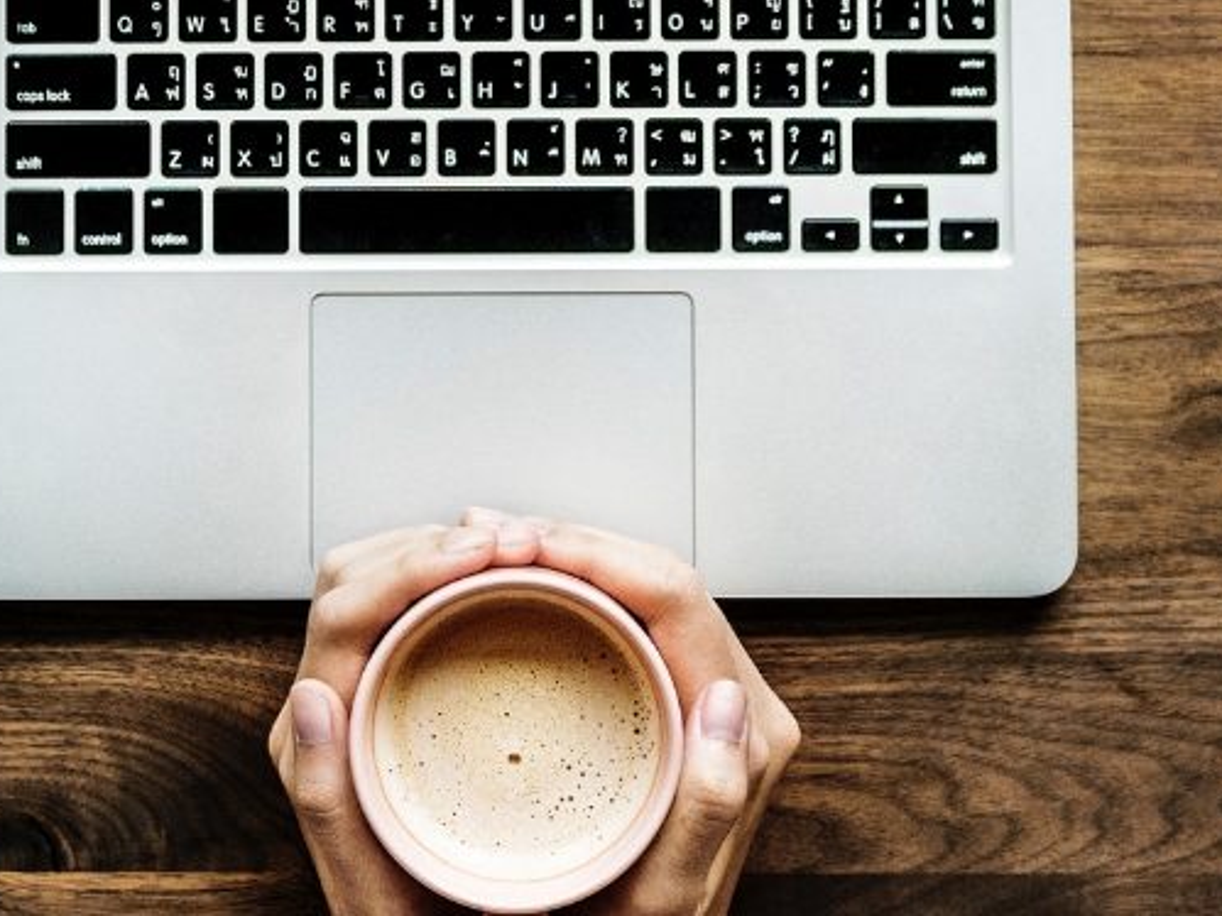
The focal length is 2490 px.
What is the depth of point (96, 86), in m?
0.678
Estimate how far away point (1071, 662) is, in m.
0.712
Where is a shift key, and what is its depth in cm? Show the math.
Position in the image: (79, 148)
Edge pixels: (8, 148), (150, 148)
Size in pixels = 150 - 8 = 142 px
Physical size ~ 3.9 cm
Depth = focal length * physical size / size in pixels = 2490 * 3.9 / 142 = 68.4 cm
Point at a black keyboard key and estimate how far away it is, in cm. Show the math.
Position in the image: (466, 221)
Edge pixels: (297, 221), (633, 219)
Size in pixels = sqrt((633 - 297)**2 + (221 - 219)**2) = 336 px
Physical size ~ 9.2 cm
Depth = focal length * physical size / size in pixels = 2490 * 9.2 / 336 = 68.2 cm
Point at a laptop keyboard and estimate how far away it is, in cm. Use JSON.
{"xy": [503, 64], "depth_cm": 68.1}
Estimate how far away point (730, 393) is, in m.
0.687
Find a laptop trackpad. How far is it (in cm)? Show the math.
Position in the image: (503, 412)
Edge pixels: (312, 407), (694, 412)
Size in pixels = sqrt((694 - 312)**2 + (412 - 407)**2) = 382 px
Physical size ~ 10.6 cm
Depth = focal length * physical size / size in pixels = 2490 * 10.6 / 382 = 69.1 cm
